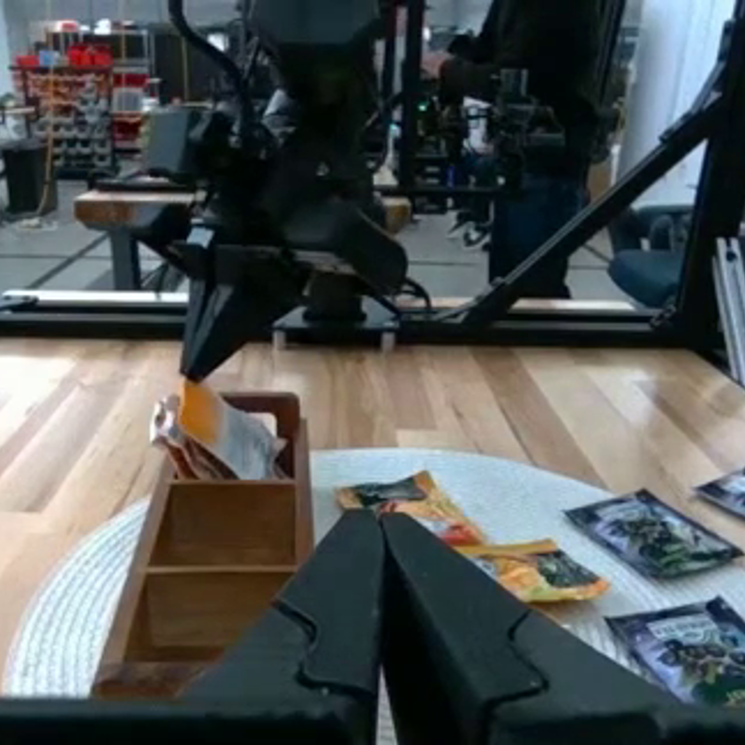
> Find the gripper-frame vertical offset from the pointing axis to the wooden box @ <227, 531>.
Down 12.7 cm
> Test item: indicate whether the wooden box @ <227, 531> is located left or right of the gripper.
Left
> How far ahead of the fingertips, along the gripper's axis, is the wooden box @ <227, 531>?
24.2 cm
